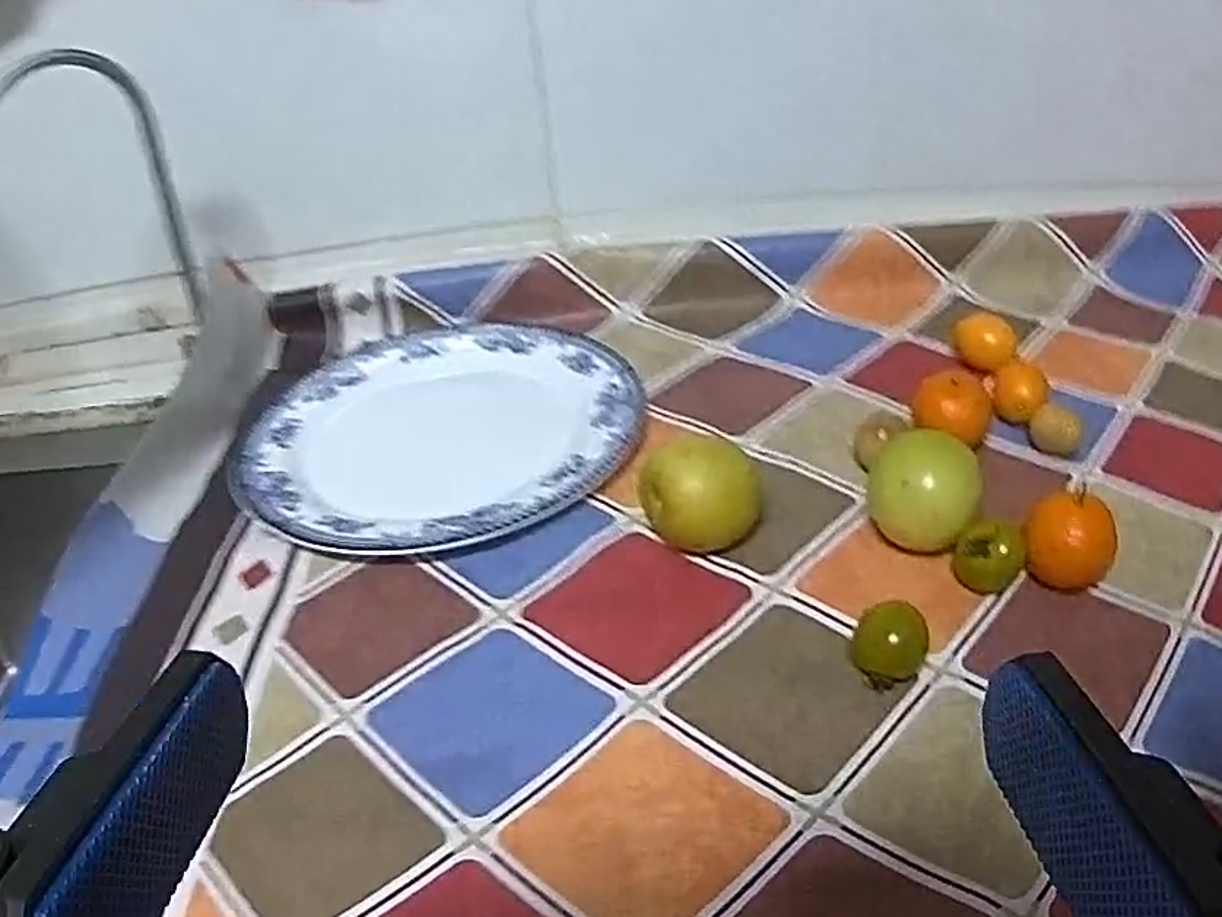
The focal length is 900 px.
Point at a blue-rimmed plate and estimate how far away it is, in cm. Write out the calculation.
Pixel: (459, 435)
Endpoints: (233, 475), (645, 406)
Span in the image = √((645 − 233)² + (475 − 406)²) = 418 px
Physical span ≈ 21.6 cm
Distance = focal length × physical span ÷ span in the image = 900 × 21.6 ÷ 418 = 46.5 cm
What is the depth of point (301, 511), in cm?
40.6
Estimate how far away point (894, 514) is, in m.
0.35
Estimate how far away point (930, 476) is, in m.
0.34
